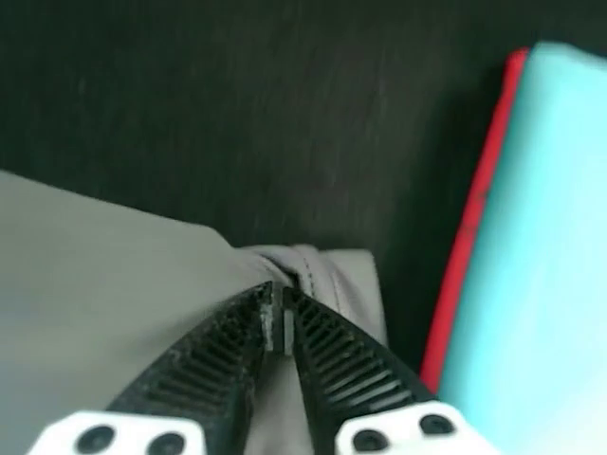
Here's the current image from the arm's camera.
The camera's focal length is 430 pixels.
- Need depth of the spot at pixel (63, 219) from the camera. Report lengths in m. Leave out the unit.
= 0.130
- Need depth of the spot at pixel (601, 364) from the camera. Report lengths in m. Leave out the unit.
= 0.112
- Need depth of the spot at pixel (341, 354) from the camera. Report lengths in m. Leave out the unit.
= 0.101
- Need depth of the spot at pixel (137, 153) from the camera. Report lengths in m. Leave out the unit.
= 0.135
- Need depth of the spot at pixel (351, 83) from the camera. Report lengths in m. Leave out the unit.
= 0.139
